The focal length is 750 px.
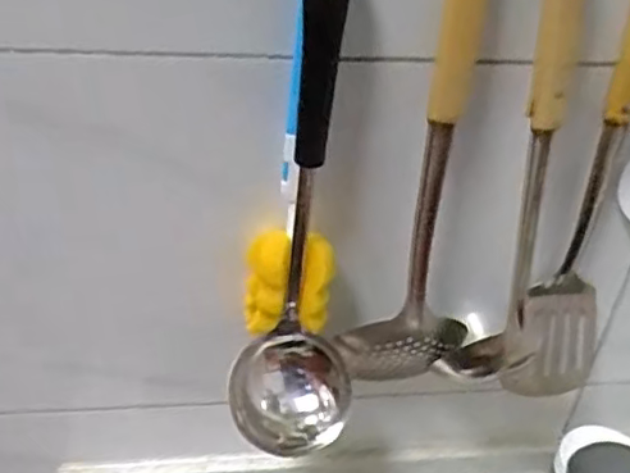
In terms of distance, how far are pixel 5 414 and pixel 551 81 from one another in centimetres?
47.4

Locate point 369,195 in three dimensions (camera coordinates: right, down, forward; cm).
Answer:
(4.0, -3.0, 54.3)

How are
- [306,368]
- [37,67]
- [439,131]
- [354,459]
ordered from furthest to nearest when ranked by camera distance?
1. [354,459]
2. [306,368]
3. [439,131]
4. [37,67]

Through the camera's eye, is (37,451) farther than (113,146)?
Yes

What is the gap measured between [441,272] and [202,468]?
0.27 m

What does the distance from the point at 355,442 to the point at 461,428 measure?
9.9 centimetres

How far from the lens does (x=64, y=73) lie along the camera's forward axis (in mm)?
427

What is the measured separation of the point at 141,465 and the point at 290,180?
317 millimetres

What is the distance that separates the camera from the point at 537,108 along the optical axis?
0.45 m

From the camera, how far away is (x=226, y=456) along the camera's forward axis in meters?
0.65

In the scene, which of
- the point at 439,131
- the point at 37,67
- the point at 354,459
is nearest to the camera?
the point at 37,67

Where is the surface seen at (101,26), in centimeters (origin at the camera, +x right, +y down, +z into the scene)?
(-13.3, -13.1, 46.2)

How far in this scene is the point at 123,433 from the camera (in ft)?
2.04

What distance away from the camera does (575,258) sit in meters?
0.57

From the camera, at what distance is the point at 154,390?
606mm

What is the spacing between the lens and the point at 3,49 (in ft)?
1.36

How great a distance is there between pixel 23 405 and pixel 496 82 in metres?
0.43

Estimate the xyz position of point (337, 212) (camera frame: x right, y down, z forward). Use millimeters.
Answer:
(16, -18, 542)

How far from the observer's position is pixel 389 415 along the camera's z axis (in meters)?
0.67

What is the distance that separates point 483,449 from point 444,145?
34.1 centimetres

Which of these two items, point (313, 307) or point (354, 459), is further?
point (354, 459)

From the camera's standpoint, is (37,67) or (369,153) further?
(369,153)

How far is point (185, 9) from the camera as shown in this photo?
0.46 meters
